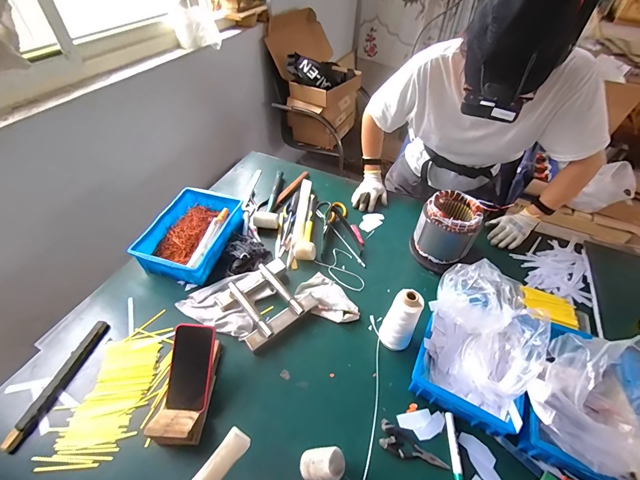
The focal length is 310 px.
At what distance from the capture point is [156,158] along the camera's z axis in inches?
56.42

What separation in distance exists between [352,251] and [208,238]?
40.5 cm

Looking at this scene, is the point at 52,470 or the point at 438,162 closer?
the point at 52,470

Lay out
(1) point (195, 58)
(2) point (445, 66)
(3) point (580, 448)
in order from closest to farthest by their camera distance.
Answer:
(3) point (580, 448) < (2) point (445, 66) < (1) point (195, 58)

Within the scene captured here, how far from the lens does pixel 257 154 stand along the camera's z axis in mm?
1266

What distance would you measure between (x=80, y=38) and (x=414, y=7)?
2087 mm

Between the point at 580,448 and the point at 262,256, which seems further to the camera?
the point at 262,256

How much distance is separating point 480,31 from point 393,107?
364 mm

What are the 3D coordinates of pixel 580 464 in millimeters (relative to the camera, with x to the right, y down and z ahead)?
(434, 374, 524)

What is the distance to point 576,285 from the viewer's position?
86.7 cm

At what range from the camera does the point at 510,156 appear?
907 millimetres

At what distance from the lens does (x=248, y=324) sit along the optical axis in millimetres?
754

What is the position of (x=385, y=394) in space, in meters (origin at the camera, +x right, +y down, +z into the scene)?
(0.139, 0.331, 0.673)

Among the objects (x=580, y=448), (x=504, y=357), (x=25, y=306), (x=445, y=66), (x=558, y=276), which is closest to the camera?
(x=580, y=448)

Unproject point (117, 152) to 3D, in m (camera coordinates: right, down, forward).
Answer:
(-0.809, -0.351, 1.256)

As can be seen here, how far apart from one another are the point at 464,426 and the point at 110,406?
70.6 cm

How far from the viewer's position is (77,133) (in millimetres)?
1054

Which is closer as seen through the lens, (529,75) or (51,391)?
(529,75)

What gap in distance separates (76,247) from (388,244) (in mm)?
1264

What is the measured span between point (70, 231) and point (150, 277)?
0.69 m

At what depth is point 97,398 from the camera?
0.63m

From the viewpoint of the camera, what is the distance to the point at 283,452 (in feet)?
1.99

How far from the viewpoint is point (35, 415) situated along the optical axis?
1.959ft
